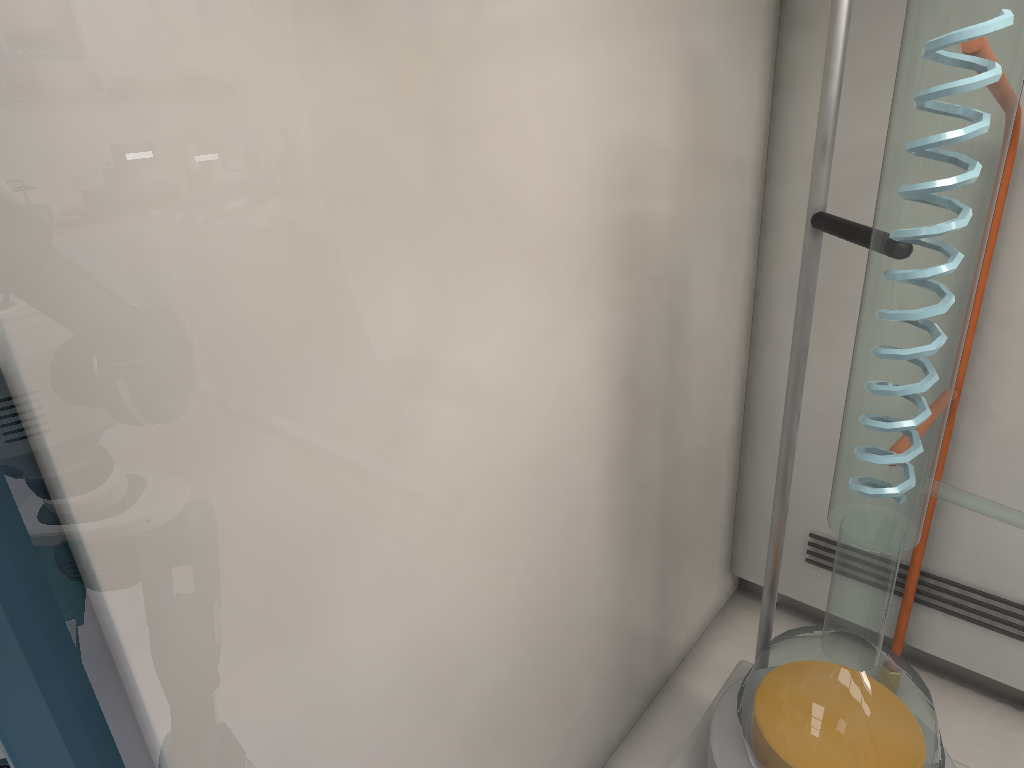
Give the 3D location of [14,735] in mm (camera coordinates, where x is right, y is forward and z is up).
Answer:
(-197, 270, -140)

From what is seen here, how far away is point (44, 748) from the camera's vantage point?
28.0 centimetres

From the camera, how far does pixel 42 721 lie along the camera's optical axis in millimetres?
277

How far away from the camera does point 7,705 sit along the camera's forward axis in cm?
26.6

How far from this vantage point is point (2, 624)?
0.258 m

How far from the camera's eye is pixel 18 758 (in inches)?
10.76

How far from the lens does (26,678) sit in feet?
0.882

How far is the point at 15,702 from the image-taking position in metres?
0.268

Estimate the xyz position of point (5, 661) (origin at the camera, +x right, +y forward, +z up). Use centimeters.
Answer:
(-19.5, 26.2, -10.7)

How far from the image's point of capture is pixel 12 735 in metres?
0.270

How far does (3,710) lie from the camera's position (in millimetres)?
265
